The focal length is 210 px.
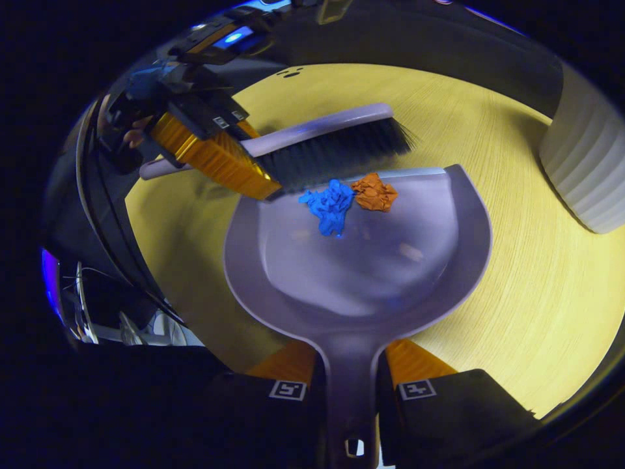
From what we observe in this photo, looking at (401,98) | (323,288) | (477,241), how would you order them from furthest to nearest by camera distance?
(401,98)
(323,288)
(477,241)

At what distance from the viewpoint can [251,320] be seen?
190mm

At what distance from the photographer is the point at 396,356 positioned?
8.6 centimetres

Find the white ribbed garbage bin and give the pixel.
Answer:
(596, 176)

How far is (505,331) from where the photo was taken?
98 millimetres

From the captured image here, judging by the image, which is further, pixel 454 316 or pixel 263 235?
pixel 263 235

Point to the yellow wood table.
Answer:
(551, 293)

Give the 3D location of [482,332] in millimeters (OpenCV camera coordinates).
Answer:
(133, 92, 108)

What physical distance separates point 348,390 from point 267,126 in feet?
1.265

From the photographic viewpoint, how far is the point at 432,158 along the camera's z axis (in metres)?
0.183

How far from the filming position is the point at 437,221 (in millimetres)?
150

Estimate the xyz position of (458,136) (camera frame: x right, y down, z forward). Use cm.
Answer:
(17.3, -14.3, 18.4)

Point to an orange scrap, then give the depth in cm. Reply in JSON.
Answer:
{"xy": [375, 192], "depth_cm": 16.8}

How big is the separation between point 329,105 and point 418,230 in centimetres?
27.8

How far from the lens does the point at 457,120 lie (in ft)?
0.637

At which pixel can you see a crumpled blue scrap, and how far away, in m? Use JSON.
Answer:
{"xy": [328, 205], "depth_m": 0.177}

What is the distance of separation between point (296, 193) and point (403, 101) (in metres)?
0.243

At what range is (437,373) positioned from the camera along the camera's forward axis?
0.061 metres

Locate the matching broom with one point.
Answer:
[323, 146]

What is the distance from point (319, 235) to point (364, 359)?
4.74 inches

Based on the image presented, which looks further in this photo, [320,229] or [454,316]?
[320,229]

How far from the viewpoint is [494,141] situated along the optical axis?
16.3 cm
